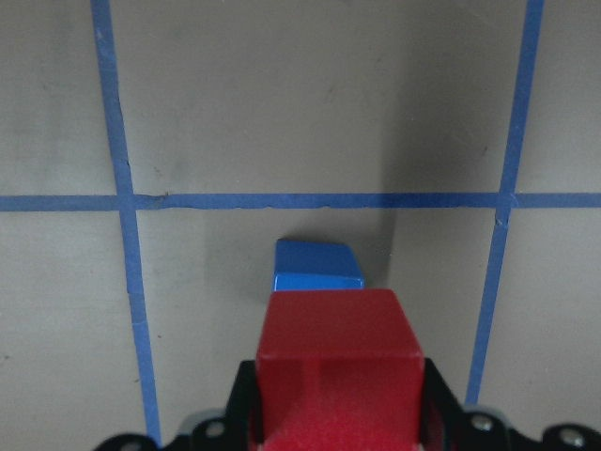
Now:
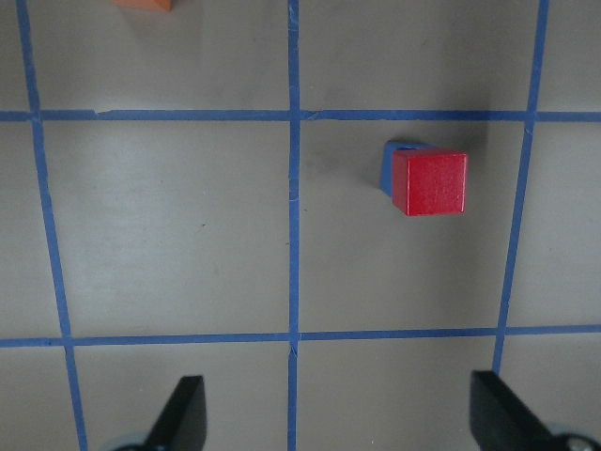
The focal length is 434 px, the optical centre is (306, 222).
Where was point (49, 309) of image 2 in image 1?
out of view
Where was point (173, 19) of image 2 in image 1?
out of view
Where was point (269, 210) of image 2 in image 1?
[103, 337]
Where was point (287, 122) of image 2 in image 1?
[116, 213]
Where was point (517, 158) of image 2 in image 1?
[484, 261]
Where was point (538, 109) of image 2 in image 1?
[518, 190]
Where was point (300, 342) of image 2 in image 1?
out of view
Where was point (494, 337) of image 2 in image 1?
out of view
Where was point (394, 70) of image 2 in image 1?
[283, 133]
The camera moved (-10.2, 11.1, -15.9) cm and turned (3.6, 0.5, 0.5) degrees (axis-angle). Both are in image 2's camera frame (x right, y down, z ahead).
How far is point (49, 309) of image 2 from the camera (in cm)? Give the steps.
Match in image 1: out of view, so can't triangulate
Depth ≈ 46.2 cm
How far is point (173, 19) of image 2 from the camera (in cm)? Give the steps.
Match in image 1: out of view, so can't triangulate
Depth ≈ 39.7 cm
